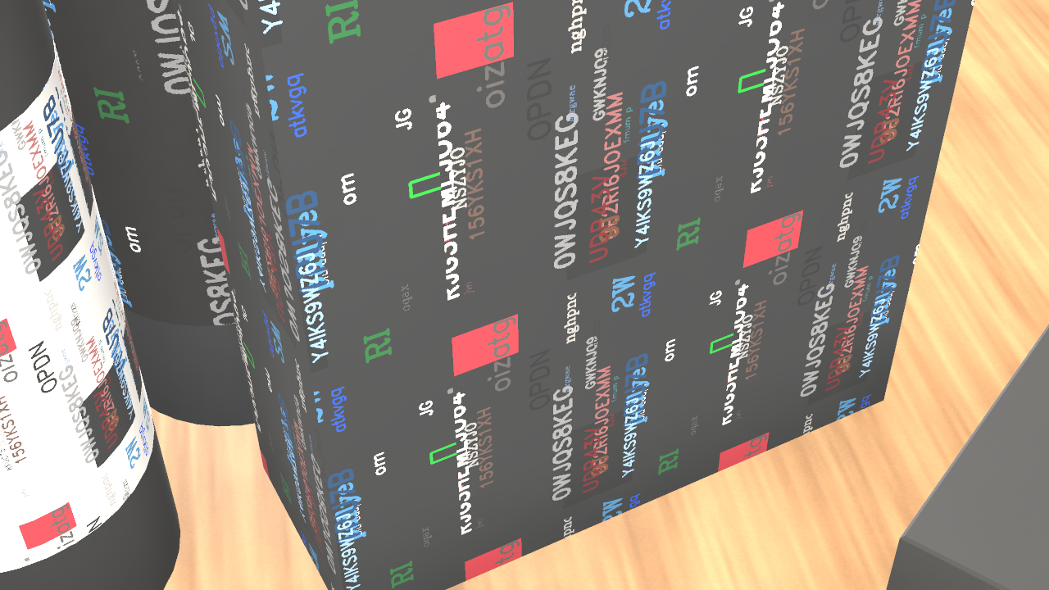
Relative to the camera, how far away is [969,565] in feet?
1.122

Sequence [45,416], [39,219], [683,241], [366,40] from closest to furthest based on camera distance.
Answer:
1. [366,40]
2. [39,219]
3. [45,416]
4. [683,241]

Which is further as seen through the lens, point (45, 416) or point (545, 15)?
point (45, 416)

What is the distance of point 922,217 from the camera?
1.223ft

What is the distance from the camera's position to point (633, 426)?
1.200 feet

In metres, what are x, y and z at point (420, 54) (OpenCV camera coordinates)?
(-0.019, -0.045, 0.263)

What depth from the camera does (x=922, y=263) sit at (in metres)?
0.467

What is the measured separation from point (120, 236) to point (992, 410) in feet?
0.780

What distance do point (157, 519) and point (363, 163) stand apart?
0.136 m

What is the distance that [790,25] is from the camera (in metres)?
0.306

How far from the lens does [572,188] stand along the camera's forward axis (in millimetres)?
303

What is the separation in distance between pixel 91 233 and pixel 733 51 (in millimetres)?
144

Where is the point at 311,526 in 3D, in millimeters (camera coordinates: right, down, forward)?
(-54, 59, 360)

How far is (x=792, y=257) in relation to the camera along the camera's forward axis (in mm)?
356

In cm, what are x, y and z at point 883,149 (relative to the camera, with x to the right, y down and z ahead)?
(8.8, -3.6, 34.7)

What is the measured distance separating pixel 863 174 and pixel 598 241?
0.251 feet

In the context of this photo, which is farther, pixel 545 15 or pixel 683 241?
pixel 683 241

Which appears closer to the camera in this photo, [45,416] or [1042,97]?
[45,416]

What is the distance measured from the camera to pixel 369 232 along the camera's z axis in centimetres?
28.3

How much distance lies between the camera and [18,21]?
26.4 cm

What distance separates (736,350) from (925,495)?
0.074 metres

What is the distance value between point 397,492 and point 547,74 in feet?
0.366

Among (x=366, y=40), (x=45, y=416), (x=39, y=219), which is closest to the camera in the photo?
(x=366, y=40)
